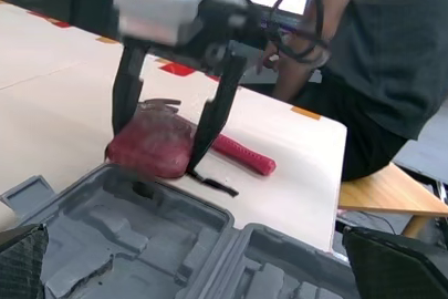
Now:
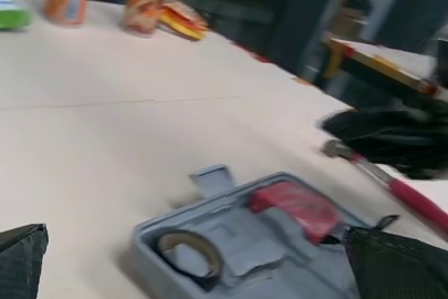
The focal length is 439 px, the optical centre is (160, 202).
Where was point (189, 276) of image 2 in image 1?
out of view
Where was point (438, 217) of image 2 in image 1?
[247, 156]
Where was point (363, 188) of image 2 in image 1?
hidden
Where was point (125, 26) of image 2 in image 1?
out of view
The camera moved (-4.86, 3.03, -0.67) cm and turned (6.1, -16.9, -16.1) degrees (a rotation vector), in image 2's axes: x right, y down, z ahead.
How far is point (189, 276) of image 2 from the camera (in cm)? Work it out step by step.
Match in image 1: out of view, so can't triangulate
Depth by eye ≈ 22.4 cm
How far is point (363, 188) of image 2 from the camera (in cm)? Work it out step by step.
Match in image 1: hidden, so can't triangulate
Depth by eye ≈ 45.3 cm
